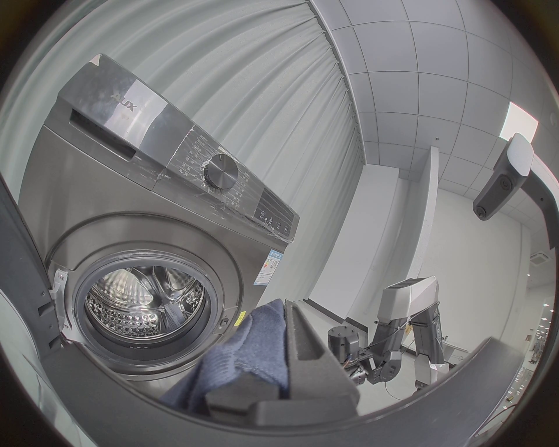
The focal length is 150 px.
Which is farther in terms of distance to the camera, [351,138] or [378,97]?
[351,138]

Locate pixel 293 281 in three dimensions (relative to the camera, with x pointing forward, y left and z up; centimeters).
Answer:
(182.2, -18.0, -73.2)

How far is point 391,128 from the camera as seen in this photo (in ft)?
5.728

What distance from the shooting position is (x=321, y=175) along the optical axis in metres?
1.602

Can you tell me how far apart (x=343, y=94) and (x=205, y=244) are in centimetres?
235.6

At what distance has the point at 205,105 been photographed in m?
0.621

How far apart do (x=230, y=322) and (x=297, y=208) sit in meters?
1.174

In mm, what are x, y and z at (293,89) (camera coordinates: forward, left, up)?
(980, -119, 1090)

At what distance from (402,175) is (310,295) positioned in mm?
3011

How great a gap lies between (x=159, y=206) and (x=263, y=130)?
3.091 feet

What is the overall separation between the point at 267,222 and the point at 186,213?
19.0 cm

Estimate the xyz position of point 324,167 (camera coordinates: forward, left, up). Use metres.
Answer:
(1.608, -0.512, 0.630)

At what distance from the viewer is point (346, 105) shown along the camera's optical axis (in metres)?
1.638

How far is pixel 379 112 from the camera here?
1621mm

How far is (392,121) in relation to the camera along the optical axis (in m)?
1.626

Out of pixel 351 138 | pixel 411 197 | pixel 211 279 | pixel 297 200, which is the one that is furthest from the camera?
pixel 411 197

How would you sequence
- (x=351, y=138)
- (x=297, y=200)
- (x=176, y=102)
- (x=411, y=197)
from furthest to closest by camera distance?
(x=411, y=197), (x=351, y=138), (x=297, y=200), (x=176, y=102)

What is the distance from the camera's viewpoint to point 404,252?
6.741 ft

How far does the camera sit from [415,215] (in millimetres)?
2170

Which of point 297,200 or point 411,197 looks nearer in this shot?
point 297,200

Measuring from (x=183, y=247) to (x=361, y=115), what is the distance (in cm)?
276.6

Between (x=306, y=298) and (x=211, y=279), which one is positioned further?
(x=306, y=298)

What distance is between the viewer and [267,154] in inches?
39.39
